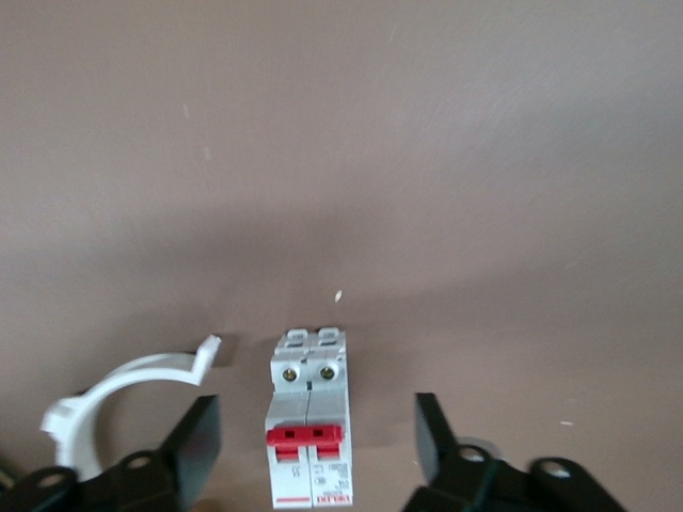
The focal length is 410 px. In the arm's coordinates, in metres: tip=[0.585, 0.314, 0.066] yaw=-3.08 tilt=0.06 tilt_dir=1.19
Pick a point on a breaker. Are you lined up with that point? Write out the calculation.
Breaker: pixel (306, 420)
Going straight down, the gripper lands at: (321, 374)
Offset right in the picture ≈ -0.005 m
Offset up in the picture ≈ -0.011 m
Picture right, in the arm's axes = (cos(yaw), sin(yaw)) = (cos(-3.08), sin(-3.08)) = (-0.998, -0.062)
Picture up, in the arm's axes = (-sin(yaw), cos(yaw)) = (0.062, -0.998)
Move = offset right · picture right + offset up · picture up = -0.005 · (-0.998, -0.062) + (-0.011) · (0.062, -0.998) = (0.004, 0.011) m
Goal = tip + move = (0.585, 0.314) + (0.004, 0.011) = (0.589, 0.325) m
Length of the move = √(0.004² + 0.011²) = 0.012 m
Lined up (within 0.02 m)? 0.012 < 0.02, so yes
